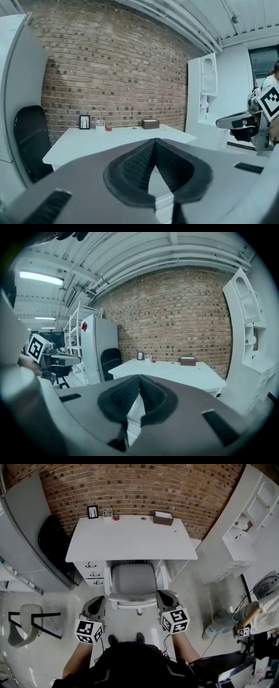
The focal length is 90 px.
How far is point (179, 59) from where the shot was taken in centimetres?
132.6

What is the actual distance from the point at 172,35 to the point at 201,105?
1429 millimetres

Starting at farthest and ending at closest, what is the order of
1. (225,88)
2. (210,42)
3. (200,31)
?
(225,88)
(210,42)
(200,31)

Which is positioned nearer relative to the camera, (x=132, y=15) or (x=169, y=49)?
(x=132, y=15)

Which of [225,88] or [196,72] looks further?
[225,88]

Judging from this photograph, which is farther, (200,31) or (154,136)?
(200,31)

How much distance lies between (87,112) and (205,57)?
183.4 centimetres

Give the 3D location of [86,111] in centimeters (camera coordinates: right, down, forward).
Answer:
(-56.7, 1.1, 91.8)

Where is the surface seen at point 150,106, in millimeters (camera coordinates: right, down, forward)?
(156, -68, 1236)

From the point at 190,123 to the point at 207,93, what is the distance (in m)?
0.602

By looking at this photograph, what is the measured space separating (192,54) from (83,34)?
199.2cm

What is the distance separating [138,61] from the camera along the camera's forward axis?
1.046 metres

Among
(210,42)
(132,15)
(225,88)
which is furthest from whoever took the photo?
(225,88)

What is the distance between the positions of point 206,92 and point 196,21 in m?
1.221

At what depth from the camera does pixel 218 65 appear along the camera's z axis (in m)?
1.647

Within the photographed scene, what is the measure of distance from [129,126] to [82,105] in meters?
0.584

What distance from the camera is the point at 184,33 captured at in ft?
4.042

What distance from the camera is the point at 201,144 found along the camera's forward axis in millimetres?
1242

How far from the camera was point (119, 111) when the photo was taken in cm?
106.9

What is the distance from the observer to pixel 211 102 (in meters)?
1.937

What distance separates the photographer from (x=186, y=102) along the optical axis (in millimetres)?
1553

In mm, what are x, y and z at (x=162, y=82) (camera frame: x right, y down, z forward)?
(334, -437, 1253)

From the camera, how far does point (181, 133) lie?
92.4 cm
